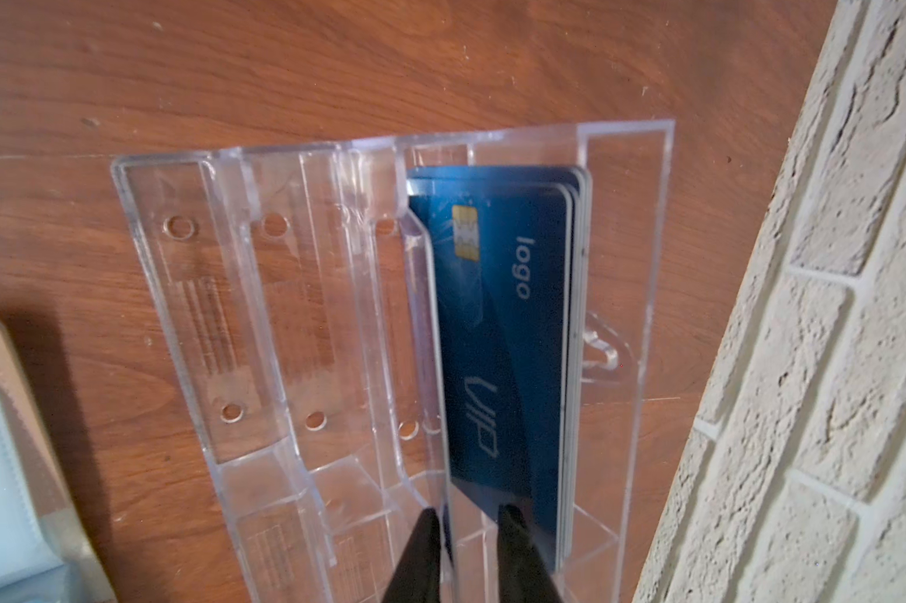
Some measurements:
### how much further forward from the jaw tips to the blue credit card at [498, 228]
1.6 centimeters

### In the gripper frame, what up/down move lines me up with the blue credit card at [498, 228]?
up by 6.6 centimeters

